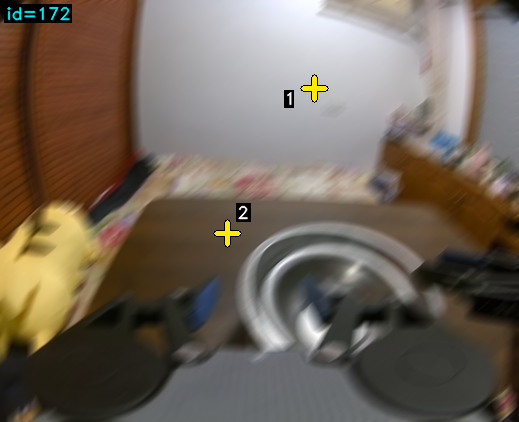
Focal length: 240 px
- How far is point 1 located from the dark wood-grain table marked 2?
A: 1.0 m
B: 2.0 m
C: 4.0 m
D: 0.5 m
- B
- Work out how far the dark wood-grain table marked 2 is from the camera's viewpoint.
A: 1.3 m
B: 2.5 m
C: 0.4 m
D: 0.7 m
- C
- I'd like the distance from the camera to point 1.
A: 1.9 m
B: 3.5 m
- A
